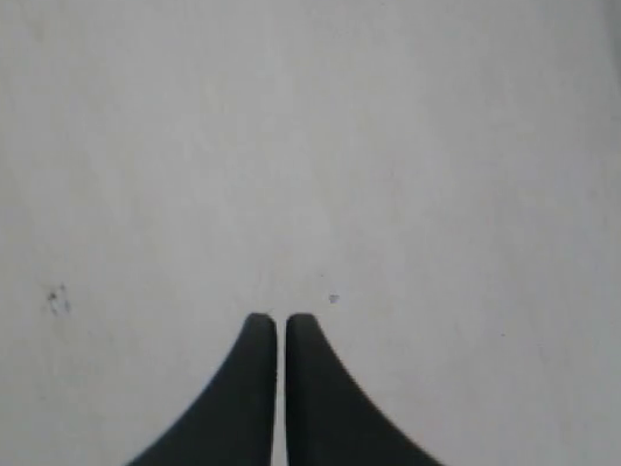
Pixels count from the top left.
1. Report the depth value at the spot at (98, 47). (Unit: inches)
10.2 in
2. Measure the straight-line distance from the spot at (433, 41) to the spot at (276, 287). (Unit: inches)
6.8 in
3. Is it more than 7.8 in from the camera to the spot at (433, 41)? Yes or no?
yes
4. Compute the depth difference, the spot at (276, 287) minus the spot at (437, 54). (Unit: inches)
-2.2 in
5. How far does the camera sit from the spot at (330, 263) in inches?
11.6 in
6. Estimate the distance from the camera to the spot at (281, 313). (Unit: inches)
11.0 in
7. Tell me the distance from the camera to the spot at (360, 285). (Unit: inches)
11.8 in
